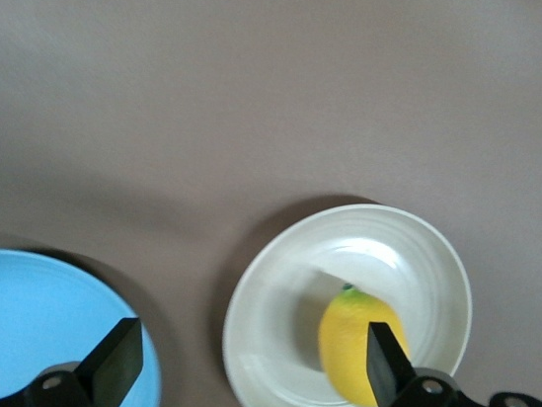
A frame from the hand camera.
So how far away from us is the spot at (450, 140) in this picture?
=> I'd estimate 0.305 metres.
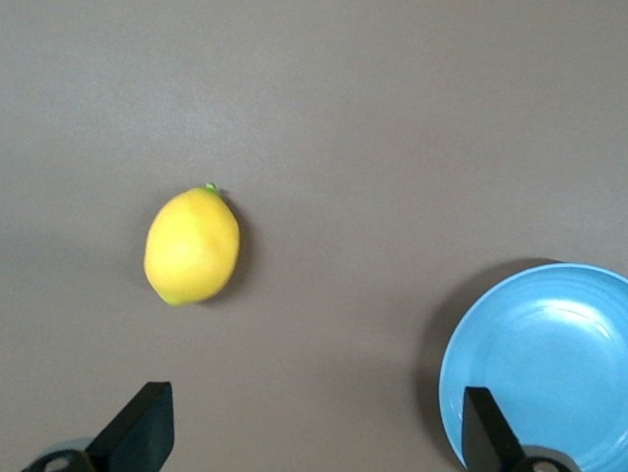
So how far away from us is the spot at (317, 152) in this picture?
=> I'd estimate 0.400 metres.
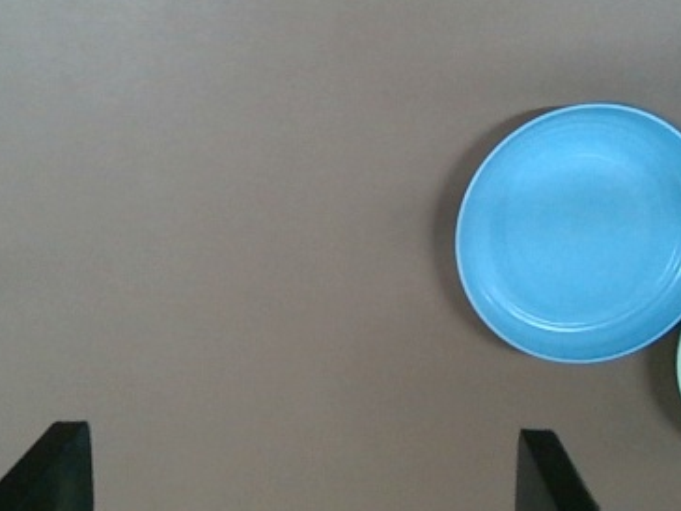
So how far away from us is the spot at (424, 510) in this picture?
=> I'd estimate 0.622 metres.
